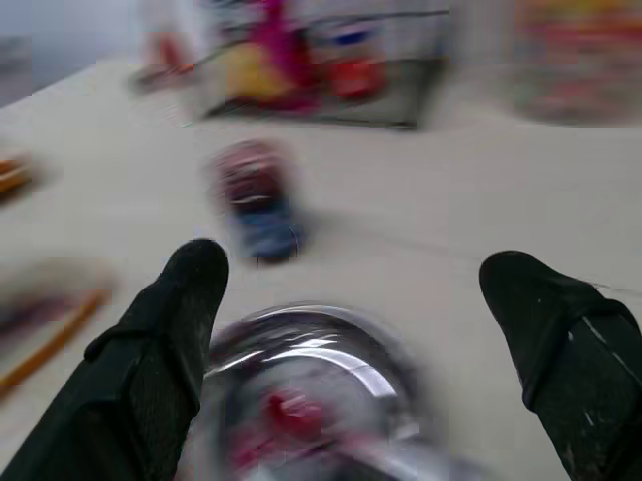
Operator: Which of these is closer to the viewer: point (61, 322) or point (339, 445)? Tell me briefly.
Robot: Point (339, 445) is nearer the lens.
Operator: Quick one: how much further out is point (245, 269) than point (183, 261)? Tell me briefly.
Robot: It's 220 millimeters farther away.
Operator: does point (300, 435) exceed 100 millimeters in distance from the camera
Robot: Yes
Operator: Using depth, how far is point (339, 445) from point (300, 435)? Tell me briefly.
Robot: Straight line: 22 millimeters.
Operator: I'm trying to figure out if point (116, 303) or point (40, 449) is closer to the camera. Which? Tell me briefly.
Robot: It looks like point (40, 449) is nearer.
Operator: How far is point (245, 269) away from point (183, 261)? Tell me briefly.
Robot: Around 222 millimeters, point to point.
